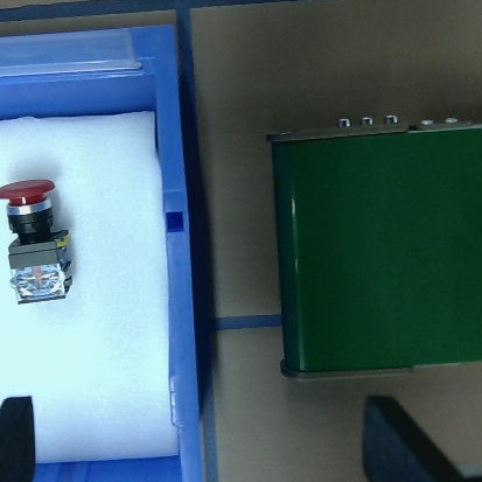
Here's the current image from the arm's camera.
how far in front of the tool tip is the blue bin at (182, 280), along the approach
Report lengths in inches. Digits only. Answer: 4.3
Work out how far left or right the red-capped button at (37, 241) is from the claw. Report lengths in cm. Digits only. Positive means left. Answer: 9.5
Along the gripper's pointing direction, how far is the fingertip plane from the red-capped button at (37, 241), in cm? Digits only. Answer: 19.4
